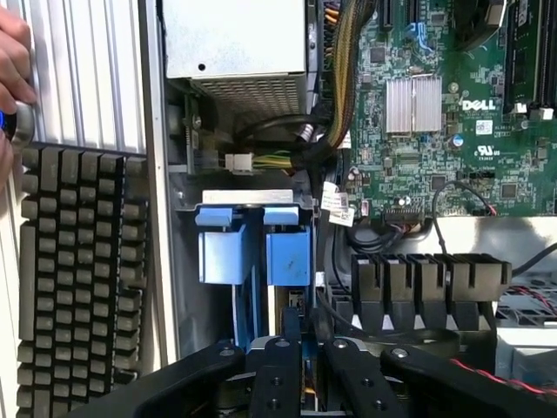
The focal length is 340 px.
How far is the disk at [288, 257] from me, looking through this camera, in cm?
~17.0 cm
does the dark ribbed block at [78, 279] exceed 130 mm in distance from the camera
yes
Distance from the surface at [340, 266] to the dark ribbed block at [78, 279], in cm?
~24.4 cm
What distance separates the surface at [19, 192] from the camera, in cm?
~35.2 cm
